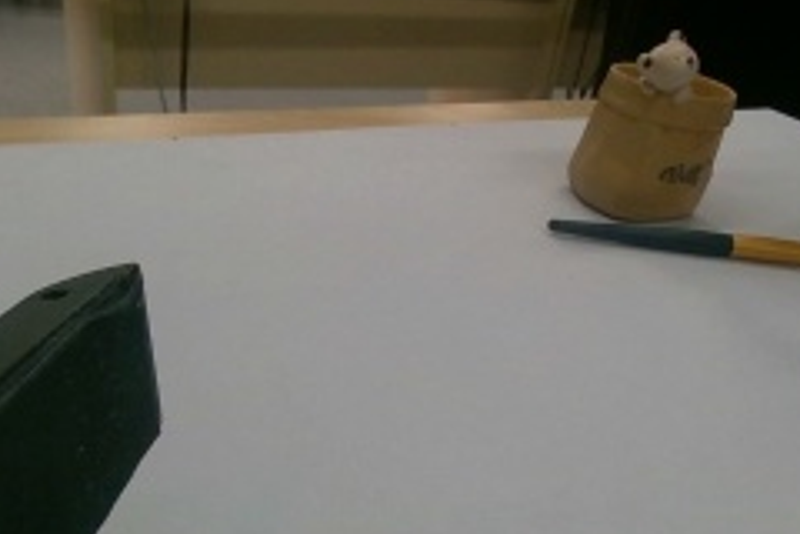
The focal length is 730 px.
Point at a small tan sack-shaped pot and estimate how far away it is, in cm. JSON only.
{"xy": [645, 155], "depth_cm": 40.5}
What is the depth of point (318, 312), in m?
0.29
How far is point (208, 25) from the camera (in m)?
1.57
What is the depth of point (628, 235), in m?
0.40
